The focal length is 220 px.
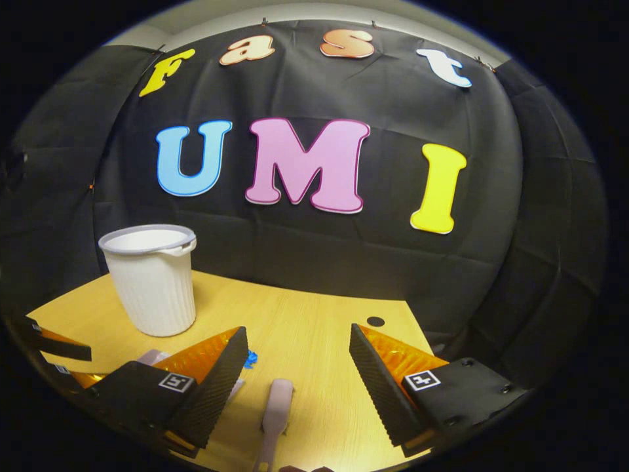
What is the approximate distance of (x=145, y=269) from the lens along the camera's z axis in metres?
0.257

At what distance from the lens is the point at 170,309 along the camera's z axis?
310mm

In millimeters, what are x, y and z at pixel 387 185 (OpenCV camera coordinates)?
(200, -156, 530)

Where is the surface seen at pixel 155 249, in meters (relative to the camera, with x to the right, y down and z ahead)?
(-0.250, 0.023, 0.261)

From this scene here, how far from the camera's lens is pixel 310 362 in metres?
0.342

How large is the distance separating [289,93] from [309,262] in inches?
23.39

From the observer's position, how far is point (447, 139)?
0.483m

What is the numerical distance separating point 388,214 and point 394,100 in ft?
1.338

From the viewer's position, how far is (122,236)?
1.115 ft

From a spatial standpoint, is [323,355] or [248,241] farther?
[248,241]

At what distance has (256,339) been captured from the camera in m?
0.386

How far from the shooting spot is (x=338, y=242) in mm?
581

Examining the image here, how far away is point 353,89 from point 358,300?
2.422 feet

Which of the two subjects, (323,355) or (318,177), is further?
(318,177)

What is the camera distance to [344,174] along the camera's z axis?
0.528 metres

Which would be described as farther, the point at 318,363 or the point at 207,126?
the point at 207,126

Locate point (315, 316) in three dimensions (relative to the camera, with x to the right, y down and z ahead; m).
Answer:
(0.006, 0.236, 0.509)

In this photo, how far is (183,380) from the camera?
0.053m

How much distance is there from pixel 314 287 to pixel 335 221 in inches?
9.36

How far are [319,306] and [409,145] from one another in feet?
1.896

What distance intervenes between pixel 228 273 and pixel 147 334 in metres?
0.374
